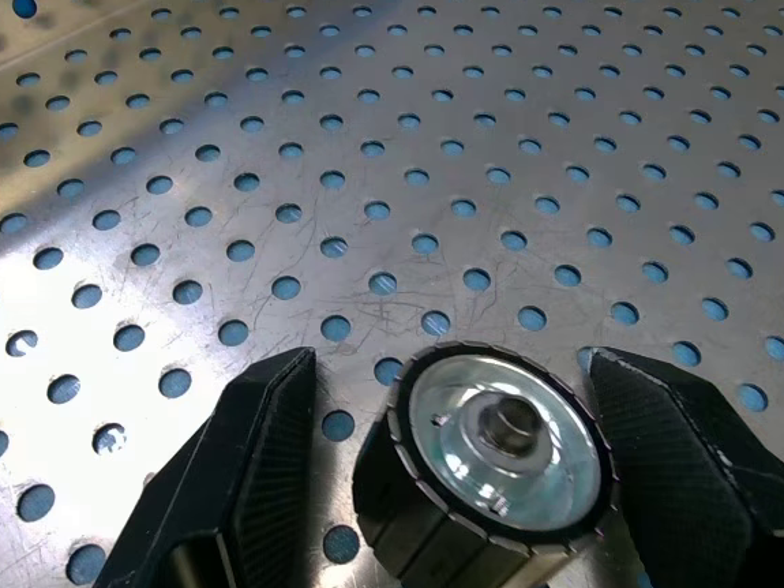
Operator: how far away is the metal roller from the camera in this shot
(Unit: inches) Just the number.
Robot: 3
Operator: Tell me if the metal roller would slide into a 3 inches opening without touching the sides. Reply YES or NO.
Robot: YES
